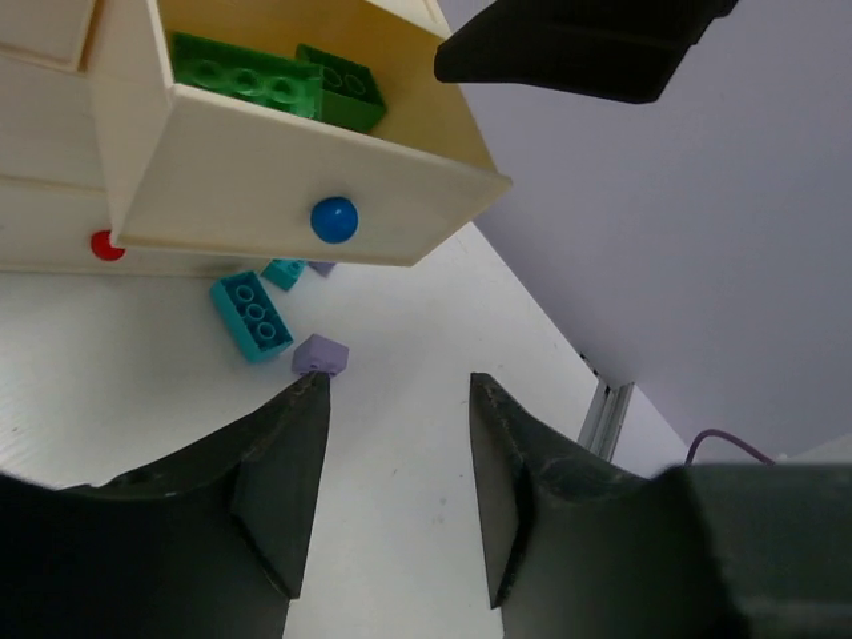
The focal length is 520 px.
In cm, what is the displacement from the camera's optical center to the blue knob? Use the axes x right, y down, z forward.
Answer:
(-3.1, -4.3, 20.4)
